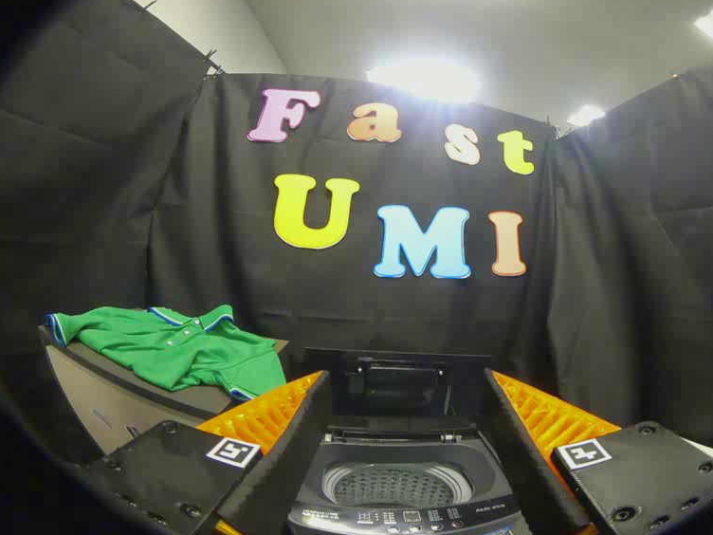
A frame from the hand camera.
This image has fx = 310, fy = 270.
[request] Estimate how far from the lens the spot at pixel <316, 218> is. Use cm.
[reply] ~115.2 centimetres
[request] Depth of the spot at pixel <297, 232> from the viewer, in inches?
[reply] ~44.7 inches
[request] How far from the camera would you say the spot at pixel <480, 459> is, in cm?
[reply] ~43.3 centimetres
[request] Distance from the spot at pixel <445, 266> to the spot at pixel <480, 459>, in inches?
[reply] ~32.0 inches
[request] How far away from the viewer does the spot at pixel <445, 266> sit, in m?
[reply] ~1.118 metres
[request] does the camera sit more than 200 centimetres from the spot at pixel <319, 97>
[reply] no
